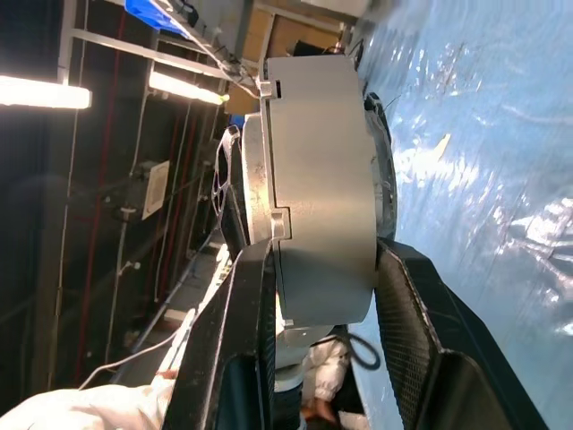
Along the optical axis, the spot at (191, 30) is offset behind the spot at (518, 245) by 52 centimetres.
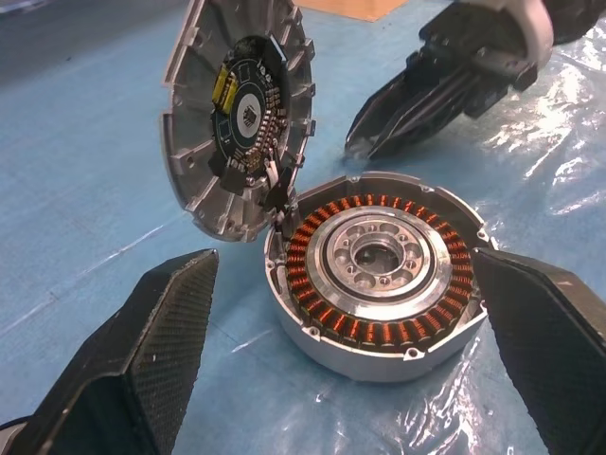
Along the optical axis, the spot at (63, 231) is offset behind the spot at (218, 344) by 5 centimetres.
